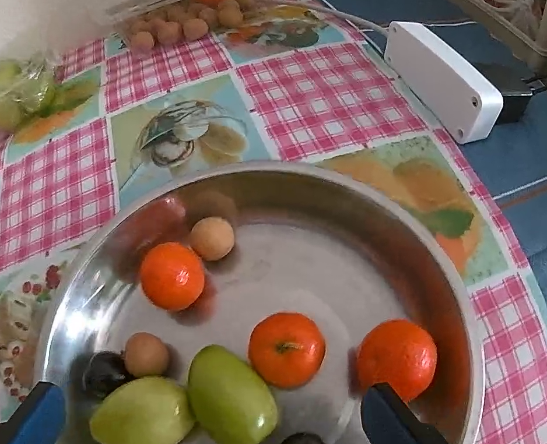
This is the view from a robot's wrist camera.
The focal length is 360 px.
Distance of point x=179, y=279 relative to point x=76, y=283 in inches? 2.5 inches
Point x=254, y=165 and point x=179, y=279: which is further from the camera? point x=254, y=165
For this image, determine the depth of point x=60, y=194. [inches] 10.0 inches
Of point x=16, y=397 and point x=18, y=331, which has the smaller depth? point x=16, y=397
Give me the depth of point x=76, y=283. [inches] 7.1 inches
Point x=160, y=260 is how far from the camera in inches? 7.1 inches
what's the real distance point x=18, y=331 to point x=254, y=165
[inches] 7.9 inches
